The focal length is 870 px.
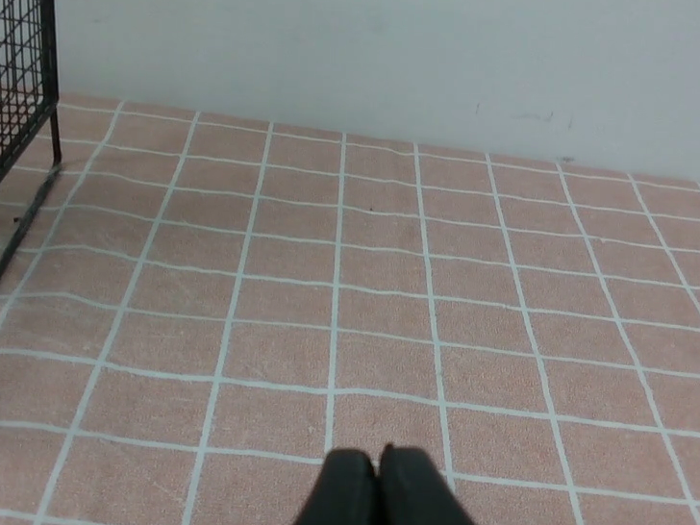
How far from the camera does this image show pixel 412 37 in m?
0.565

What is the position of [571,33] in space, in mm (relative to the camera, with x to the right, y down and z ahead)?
(141, -146, 560)

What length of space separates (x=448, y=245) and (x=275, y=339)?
0.138 metres

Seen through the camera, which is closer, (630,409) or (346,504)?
(346,504)

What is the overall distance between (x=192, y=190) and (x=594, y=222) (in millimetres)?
243

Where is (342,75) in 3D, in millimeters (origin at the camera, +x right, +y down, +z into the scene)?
(-5, -124, 581)

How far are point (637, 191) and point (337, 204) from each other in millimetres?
213

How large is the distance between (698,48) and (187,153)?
0.330 metres

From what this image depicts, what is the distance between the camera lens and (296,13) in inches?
22.07

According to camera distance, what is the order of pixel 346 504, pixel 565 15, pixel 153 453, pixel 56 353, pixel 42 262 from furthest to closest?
1. pixel 565 15
2. pixel 42 262
3. pixel 56 353
4. pixel 153 453
5. pixel 346 504

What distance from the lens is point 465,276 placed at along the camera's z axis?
463mm

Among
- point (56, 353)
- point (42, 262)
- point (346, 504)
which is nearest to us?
point (346, 504)

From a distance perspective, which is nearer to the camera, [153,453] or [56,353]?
[153,453]

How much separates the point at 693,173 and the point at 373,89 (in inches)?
9.07

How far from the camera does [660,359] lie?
0.426 metres

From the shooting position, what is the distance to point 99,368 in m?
0.361

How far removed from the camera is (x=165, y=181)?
1.653 feet

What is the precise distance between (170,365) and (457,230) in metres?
0.204

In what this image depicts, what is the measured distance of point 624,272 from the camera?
0.491m

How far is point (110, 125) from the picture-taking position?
1.818ft

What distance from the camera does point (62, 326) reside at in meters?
0.381

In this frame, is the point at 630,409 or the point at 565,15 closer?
the point at 630,409

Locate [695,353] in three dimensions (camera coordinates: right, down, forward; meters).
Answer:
(0.171, 0.045, 0.433)
